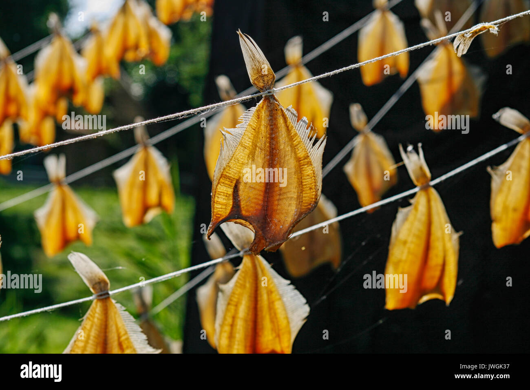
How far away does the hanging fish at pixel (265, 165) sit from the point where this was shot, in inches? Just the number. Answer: 28.1
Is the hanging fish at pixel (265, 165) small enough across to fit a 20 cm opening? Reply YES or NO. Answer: YES.
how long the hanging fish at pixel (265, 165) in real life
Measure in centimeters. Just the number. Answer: 21.5
